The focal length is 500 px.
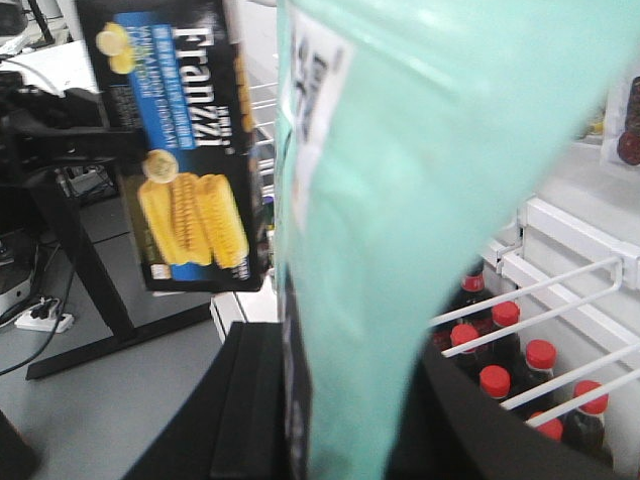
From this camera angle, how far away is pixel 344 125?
0.069 m

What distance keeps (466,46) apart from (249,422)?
6.2 centimetres

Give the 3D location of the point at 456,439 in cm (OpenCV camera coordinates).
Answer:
(1.8, 2.7, 6.9)

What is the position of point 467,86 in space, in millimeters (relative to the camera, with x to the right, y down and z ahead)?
(18, -19, 62)

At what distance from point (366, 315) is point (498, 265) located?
0.653 m

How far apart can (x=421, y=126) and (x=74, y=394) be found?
1.981 metres

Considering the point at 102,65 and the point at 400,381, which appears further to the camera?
the point at 102,65

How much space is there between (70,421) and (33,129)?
5.410ft

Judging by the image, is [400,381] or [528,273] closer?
[400,381]

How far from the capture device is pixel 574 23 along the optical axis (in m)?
0.079

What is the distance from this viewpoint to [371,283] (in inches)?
2.68

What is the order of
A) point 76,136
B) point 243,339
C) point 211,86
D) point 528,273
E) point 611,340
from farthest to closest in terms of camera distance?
1. point 528,273
2. point 611,340
3. point 76,136
4. point 211,86
5. point 243,339

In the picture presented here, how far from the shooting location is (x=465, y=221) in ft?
0.220

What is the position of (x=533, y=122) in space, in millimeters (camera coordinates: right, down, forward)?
(33, -18, 76)

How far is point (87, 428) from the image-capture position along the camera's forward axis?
1624 mm

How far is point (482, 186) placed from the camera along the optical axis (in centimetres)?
6.8

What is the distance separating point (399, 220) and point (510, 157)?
0.023 m

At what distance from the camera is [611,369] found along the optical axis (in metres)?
0.584

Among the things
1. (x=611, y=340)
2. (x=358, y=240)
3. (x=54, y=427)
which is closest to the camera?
(x=358, y=240)

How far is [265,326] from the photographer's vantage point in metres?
0.105

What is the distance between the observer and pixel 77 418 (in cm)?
166.2
